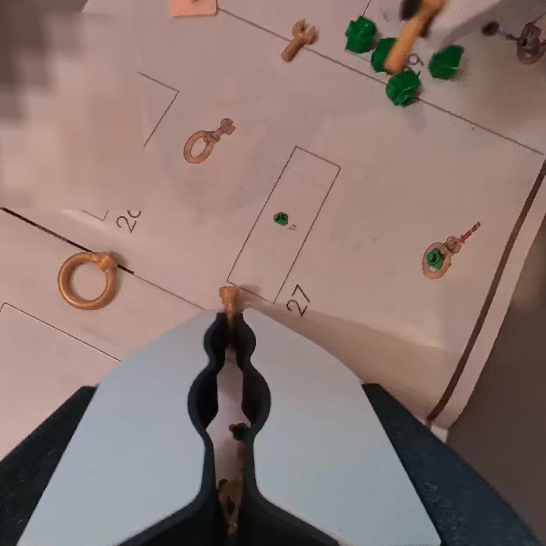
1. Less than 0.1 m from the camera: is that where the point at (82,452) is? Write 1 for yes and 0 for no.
1
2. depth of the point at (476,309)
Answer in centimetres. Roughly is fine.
That's 16 cm.
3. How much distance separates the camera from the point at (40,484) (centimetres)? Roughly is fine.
Around 7 cm.
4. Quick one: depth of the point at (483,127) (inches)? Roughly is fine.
Roughly 7 in.
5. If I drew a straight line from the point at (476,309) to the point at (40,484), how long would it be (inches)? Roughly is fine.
The distance is about 6 in.
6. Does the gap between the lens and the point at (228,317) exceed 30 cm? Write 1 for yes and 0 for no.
0
